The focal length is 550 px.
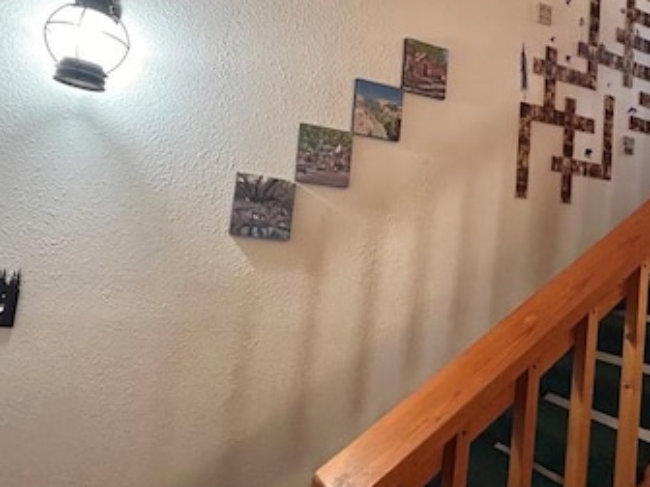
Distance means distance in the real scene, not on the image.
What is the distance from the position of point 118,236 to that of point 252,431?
71cm

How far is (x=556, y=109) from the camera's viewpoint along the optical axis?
7.07ft

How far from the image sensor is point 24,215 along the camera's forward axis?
152 centimetres

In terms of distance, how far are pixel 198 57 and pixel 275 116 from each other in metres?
0.28

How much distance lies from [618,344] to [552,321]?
1227 millimetres

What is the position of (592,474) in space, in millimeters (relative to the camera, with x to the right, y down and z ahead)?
(704, 602, 1430)

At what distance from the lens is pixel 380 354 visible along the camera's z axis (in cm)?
189

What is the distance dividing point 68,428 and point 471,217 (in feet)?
4.74

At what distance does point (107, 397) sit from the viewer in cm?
160

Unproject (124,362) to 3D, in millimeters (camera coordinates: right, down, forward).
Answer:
(-553, 328, 1613)

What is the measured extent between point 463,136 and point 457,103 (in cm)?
12

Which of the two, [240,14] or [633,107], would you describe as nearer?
[240,14]

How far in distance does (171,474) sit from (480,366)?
3.67 ft

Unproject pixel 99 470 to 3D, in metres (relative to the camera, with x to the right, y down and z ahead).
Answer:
(-0.61, 0.62, 1.61)

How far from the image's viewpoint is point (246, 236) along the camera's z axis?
5.62ft

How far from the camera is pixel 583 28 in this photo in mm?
2199

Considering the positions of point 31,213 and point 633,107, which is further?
point 633,107

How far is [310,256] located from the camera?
1790mm

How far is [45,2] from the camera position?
151cm

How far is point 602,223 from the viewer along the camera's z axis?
2.30 metres

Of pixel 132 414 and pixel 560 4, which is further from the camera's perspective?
pixel 560 4
